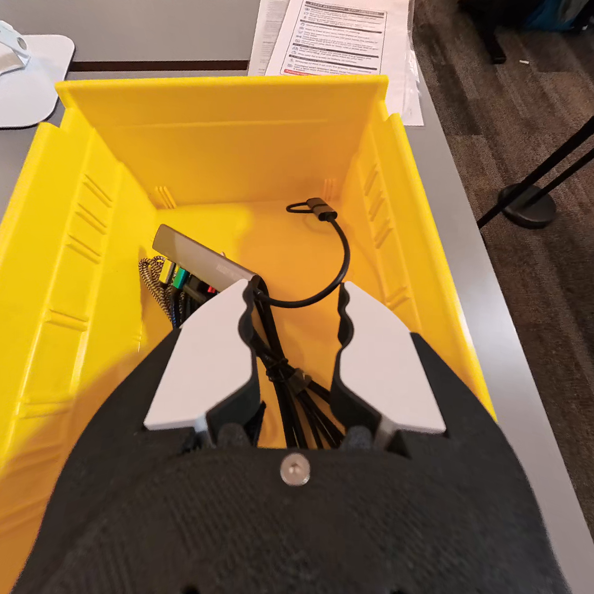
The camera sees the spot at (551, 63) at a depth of 1530 millimeters.
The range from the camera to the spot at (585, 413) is 871 millimeters.
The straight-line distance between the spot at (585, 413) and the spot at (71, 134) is 1445 millimeters.
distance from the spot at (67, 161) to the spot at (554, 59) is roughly 2626 millimeters
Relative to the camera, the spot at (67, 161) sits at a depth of 153 millimeters.
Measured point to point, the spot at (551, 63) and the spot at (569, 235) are 1280 millimeters apart.
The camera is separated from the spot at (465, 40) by 1592 millimeters.
